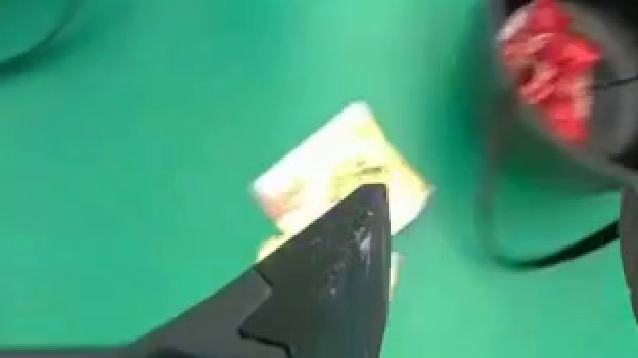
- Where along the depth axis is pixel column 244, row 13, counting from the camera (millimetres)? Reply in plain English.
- Pixel column 244, row 13 appears at a camera distance of 440 mm.
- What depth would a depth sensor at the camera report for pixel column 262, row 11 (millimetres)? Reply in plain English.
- The depth at pixel column 262, row 11 is 440 mm.
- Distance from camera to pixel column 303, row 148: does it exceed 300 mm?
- yes
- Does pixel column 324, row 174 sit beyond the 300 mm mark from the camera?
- yes
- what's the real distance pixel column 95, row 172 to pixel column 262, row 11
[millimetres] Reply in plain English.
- Pixel column 95, row 172 and pixel column 262, row 11 are 143 mm apart.
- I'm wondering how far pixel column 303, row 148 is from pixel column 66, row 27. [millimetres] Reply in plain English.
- The direct distance between pixel column 66, row 27 and pixel column 303, row 148 works out to 167 mm.
